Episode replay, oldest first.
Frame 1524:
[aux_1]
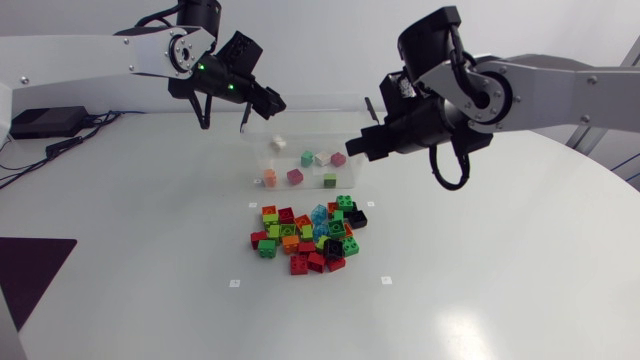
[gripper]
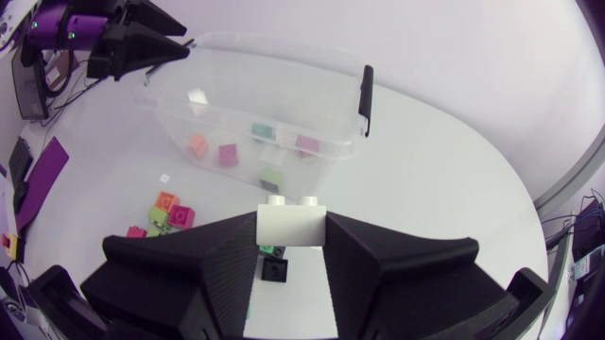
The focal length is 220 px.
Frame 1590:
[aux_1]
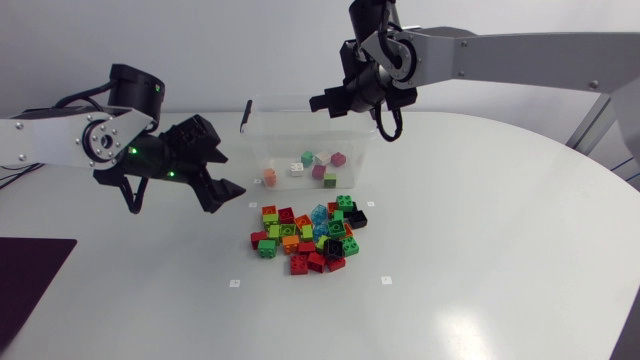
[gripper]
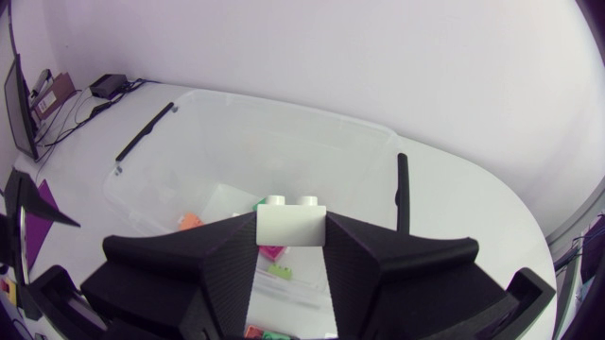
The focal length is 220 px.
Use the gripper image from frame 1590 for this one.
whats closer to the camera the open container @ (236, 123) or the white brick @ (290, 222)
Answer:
the white brick
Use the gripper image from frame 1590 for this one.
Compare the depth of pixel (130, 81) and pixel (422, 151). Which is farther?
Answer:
pixel (130, 81)
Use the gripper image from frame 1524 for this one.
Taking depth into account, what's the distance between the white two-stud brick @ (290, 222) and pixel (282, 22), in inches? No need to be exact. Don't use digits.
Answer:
twenty-three inches
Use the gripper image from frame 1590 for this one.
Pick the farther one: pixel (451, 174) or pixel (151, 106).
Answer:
pixel (151, 106)
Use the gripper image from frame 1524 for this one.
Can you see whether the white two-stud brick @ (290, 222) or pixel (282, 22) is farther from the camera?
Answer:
pixel (282, 22)
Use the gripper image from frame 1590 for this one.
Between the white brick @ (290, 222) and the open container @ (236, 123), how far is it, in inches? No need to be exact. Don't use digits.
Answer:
eight inches
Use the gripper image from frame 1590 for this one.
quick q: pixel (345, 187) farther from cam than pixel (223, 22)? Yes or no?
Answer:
no
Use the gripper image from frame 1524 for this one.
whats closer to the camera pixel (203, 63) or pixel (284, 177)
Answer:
pixel (284, 177)
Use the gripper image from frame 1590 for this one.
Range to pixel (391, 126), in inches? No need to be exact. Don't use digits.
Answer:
nineteen inches
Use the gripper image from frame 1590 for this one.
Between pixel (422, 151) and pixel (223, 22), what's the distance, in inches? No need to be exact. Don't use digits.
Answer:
twenty-three inches
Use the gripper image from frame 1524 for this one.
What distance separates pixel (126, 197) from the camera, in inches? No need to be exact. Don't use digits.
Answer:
twelve inches
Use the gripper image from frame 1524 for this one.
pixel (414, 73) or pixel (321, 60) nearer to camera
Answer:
pixel (321, 60)
